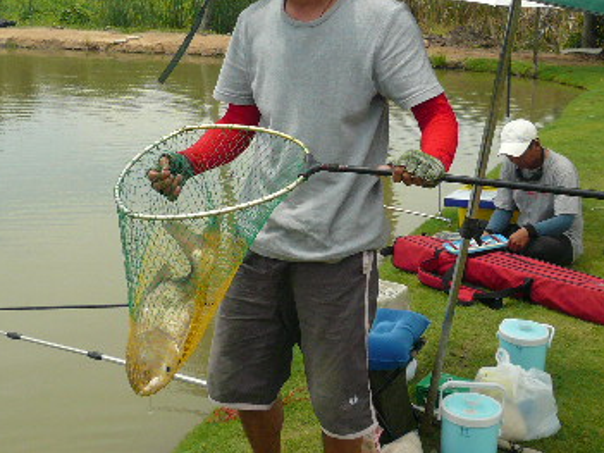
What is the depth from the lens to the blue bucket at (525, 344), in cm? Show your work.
Edges: (496, 334), (551, 346)
Actual size parallel to the image plane ≈ 25.1 cm
Size in the image = √((551 − 496)² + (346 − 334)²) = 56 px
Focal length ≈ 830 px
Depth = focal length × actual size / size in the image = 830 × 25.1 / 56 = 372.0 cm
